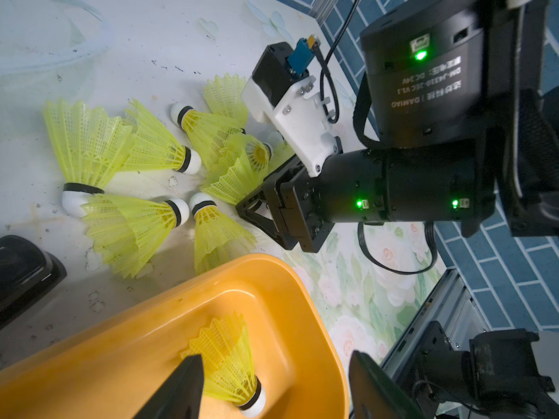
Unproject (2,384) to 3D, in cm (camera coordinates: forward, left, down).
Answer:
(9.8, 12.5, 7.3)

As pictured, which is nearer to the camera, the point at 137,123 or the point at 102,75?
the point at 137,123

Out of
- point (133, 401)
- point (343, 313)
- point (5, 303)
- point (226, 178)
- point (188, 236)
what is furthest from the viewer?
point (343, 313)

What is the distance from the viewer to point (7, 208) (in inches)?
6.78

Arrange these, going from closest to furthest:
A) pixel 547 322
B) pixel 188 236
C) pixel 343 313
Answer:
1. pixel 188 236
2. pixel 343 313
3. pixel 547 322

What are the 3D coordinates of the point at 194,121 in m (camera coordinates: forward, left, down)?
(0.270, 0.096, -0.092)

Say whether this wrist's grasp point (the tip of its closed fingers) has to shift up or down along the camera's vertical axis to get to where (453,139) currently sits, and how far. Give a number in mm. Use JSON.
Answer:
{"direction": "up", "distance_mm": 89}

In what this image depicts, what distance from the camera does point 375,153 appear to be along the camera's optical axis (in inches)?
6.59

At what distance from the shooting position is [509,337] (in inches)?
11.18

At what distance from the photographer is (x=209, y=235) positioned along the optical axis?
0.720ft

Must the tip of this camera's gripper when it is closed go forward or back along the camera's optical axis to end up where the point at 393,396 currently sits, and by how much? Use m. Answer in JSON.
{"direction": "back", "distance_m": 0.028}

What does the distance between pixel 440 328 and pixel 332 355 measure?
342 mm

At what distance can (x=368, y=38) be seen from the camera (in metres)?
0.117

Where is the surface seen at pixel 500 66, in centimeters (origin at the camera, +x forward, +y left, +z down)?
(10.2, -9.1, -5.5)

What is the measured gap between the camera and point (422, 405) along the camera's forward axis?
1.033ft

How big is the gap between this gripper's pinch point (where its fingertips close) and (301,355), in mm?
160

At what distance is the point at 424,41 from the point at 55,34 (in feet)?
1.105

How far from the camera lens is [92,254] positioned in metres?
0.190

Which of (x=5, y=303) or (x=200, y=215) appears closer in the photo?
(x=5, y=303)

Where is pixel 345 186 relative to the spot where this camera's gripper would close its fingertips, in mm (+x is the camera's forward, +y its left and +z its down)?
(84, -50, -71)

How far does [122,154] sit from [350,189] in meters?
0.189

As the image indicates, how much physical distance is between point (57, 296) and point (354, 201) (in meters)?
0.229

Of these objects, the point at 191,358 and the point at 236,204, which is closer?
the point at 191,358

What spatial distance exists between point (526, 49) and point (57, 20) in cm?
38.4

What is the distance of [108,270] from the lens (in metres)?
0.191

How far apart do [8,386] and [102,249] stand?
4.13 inches

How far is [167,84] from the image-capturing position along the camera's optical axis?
0.300 meters
